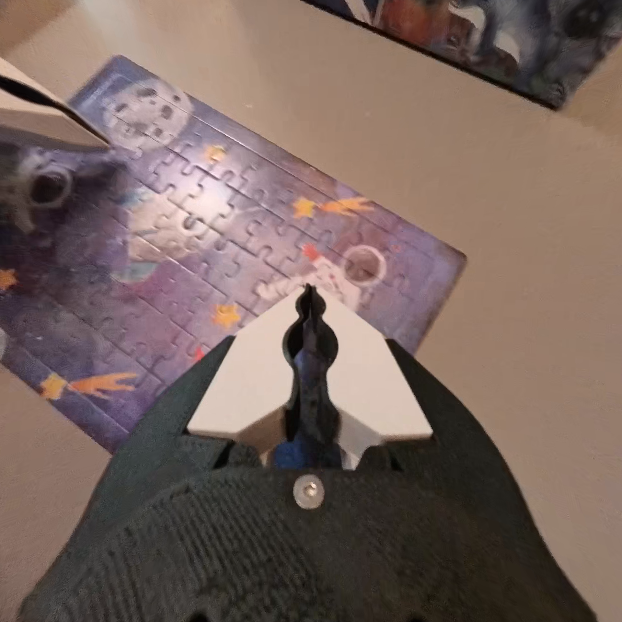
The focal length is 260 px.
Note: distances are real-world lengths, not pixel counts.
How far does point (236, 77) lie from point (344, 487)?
0.27 m

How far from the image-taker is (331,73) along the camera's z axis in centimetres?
19.9

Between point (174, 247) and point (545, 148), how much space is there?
0.871 ft

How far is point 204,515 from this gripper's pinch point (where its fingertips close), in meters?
0.12

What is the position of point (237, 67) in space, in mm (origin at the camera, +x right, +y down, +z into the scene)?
(-56, -187, 201)

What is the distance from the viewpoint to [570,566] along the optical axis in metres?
0.13

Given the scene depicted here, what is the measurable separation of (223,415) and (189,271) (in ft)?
0.41

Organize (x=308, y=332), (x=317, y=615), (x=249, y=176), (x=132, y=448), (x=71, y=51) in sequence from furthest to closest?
(x=71, y=51), (x=249, y=176), (x=308, y=332), (x=132, y=448), (x=317, y=615)

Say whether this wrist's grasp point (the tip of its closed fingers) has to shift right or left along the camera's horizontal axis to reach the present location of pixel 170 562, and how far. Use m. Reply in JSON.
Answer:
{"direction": "left", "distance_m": 0.022}

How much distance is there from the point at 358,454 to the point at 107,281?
181 millimetres

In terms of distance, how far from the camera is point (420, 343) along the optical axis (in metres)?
0.16

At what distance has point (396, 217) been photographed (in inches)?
6.87

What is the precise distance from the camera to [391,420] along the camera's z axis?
0.220ft

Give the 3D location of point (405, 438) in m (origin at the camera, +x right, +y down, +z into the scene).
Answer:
(0.023, 0.031, 0.064)

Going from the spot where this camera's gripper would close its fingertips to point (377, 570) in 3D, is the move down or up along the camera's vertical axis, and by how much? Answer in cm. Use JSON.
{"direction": "down", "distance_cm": 5.5}

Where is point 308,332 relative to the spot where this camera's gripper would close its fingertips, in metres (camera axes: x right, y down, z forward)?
(-0.002, 0.027, 0.006)

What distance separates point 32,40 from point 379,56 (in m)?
0.27

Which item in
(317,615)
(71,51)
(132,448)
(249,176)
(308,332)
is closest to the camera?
(317,615)

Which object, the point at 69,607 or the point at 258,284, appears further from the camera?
the point at 258,284

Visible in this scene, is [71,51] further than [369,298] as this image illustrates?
Yes

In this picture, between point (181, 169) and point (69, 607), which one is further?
point (181, 169)

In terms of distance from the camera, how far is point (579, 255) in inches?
6.60

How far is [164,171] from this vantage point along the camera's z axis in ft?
0.60

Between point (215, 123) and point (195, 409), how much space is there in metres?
0.21

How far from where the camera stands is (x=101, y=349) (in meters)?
0.16

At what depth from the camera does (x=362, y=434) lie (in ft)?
0.22

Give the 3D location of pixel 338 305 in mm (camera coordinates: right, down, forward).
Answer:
(12, -2, 114)
